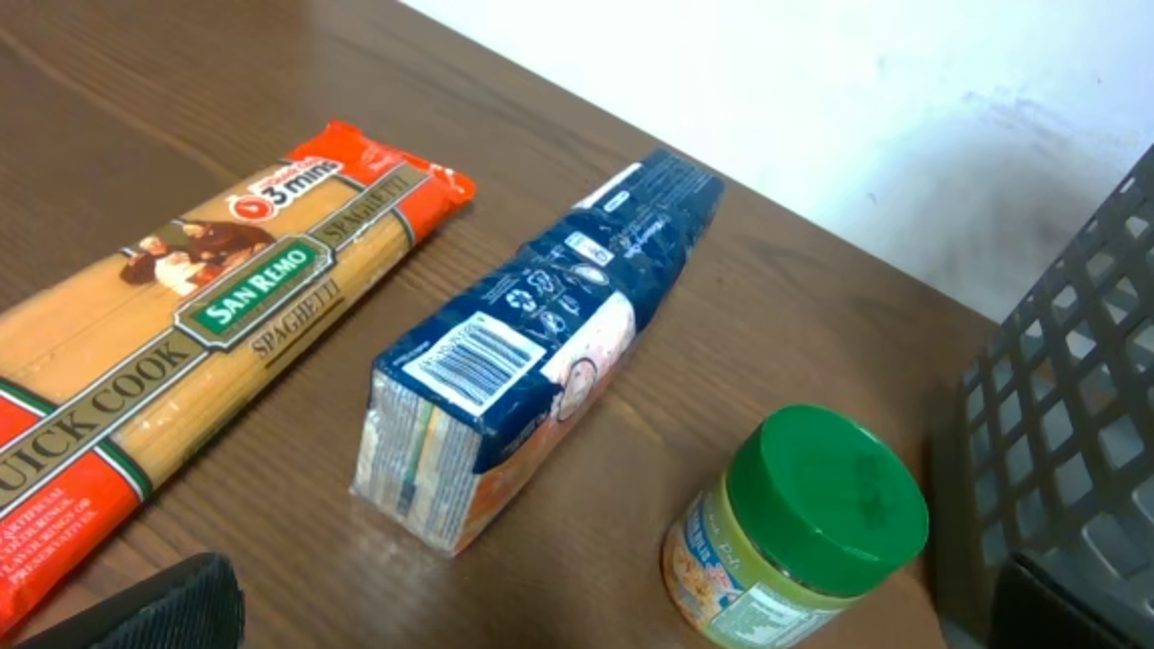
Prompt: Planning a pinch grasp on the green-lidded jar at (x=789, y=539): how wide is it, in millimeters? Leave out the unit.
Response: 59

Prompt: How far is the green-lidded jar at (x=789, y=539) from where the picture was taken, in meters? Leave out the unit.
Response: 0.215

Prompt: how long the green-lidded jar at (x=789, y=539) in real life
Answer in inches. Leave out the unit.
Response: 3.9

